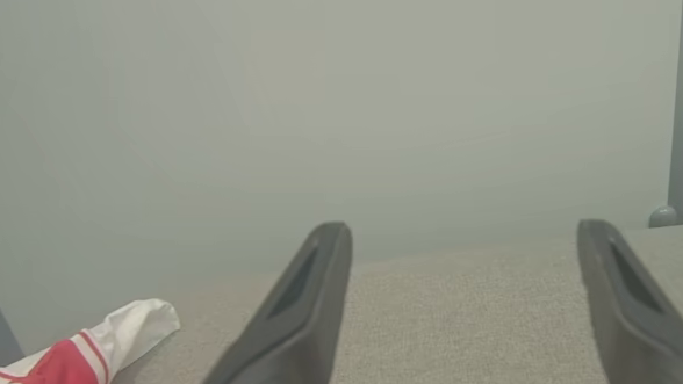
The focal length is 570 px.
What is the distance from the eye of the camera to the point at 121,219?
0.820 m

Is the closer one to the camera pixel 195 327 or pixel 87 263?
pixel 195 327

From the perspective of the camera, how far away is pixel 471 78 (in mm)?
698

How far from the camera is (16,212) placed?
0.830m

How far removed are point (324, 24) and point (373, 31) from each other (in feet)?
0.186

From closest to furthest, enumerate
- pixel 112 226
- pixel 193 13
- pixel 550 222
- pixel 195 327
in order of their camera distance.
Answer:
pixel 195 327 → pixel 193 13 → pixel 550 222 → pixel 112 226

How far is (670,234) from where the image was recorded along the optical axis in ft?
1.475

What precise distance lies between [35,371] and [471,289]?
0.902ft

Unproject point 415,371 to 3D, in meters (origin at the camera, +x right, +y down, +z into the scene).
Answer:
(0.046, 0.112, 0.353)

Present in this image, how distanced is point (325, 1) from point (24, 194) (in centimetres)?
45.7

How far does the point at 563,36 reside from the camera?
26.18 inches

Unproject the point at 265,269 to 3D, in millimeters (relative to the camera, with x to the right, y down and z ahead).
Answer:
(-100, 108, 832)

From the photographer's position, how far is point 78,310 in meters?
0.887

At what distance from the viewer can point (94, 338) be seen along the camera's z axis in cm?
38.7

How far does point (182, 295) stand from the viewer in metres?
0.532

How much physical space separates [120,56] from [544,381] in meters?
0.615

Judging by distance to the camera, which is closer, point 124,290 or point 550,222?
point 550,222

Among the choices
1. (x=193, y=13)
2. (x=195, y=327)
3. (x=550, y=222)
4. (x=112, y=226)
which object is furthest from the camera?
(x=112, y=226)

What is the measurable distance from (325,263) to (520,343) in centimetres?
29.6

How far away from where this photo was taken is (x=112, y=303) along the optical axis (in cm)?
87.2

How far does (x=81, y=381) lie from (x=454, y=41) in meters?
0.517

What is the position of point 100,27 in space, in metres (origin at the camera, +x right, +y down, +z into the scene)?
(-0.266, -0.187, 0.720)
